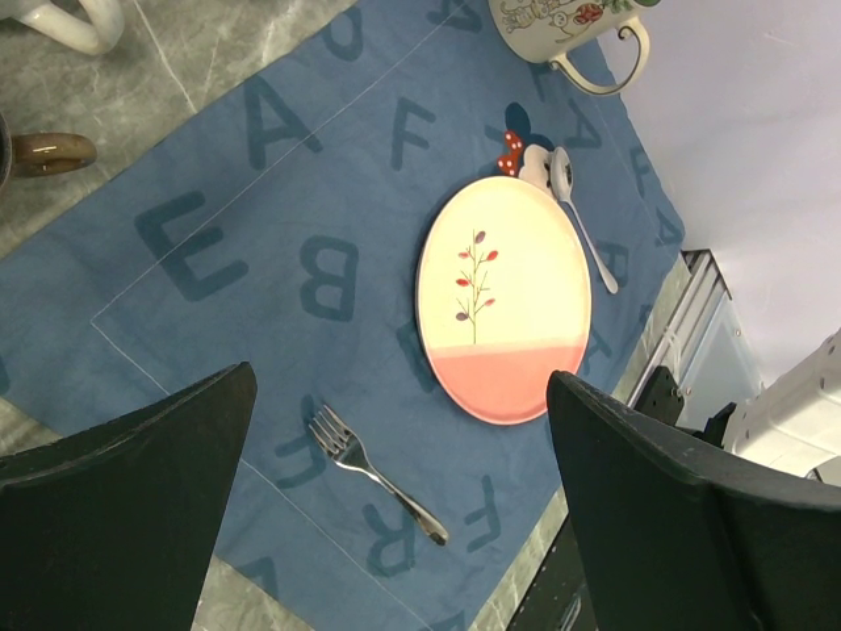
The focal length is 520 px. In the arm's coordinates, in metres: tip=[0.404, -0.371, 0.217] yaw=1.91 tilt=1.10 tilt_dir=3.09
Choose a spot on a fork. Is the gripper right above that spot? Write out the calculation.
Fork: at (337, 439)
Spot straight below the gripper: (216, 369)
Gap right in the picture ≈ 0.081 m
Gap up in the picture ≈ -0.048 m
Picture right, in the arm's axes = (cos(yaw), sin(yaw)) = (cos(1.91), sin(1.91)) = (-0.333, 0.943)
Picture up, in the arm's axes = (-sin(yaw), cos(yaw)) = (-0.943, -0.333)
Move = gap right × picture right + gap up × picture up = 0.081 × (-0.333, 0.943) + (-0.048) × (-0.943, -0.333) = (0.018, 0.092) m
New position = tip + move = (0.404, -0.371) + (0.018, 0.092) = (0.422, -0.279) m
Length of the move = √(0.018² + 0.092²) = 0.094 m
Lined up (within 0.02 m)? 0.094 ≥ 0.02, so no
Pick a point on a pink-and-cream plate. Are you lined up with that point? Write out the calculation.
Pink-and-cream plate: at (503, 279)
Spot straight below the gripper: (216, 369)
Gap right in the picture ≈ 0.232 m
Gap up in the picture ≈ 0.076 m
Picture right, in the arm's axes = (cos(yaw), sin(yaw)) = (cos(1.91), sin(1.91)) = (-0.333, 0.943)
Picture up, in the arm's axes = (-sin(yaw), cos(yaw)) = (-0.943, -0.333)
Move = gap right × picture right + gap up × picture up = 0.232 × (-0.333, 0.943) + 0.076 × (-0.943, -0.333) = (-0.149, 0.193) m
New position = tip + move = (0.404, -0.371) + (-0.149, 0.193) = (0.255, -0.178) m
Length of the move = √((-0.149)² + 0.193²) = 0.244 m
Lined up (within 0.02 m)? 0.244 ≥ 0.02, so no
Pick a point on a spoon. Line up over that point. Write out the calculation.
Spoon: at (561, 167)
Spot straight below the gripper: (216, 369)
Gap right in the picture ≈ 0.299 m
Gap up in the picture ≈ 0.188 m
Picture right, in the arm's axes = (cos(yaw), sin(yaw)) = (cos(1.91), sin(1.91)) = (-0.333, 0.943)
Picture up, in the arm's axes = (-sin(yaw), cos(yaw)) = (-0.943, -0.333)
Move = gap right × picture right + gap up × picture up = 0.299 × (-0.333, 0.943) + 0.188 × (-0.943, -0.333) = (-0.277, 0.219) m
New position = tip + move = (0.404, -0.371) + (-0.277, 0.219) = (0.127, -0.152) m
Length of the move = √((-0.277)² + 0.219²) = 0.353 m
Lined up before the move (within 0.02 m)? 0.353 ≥ 0.02, so no
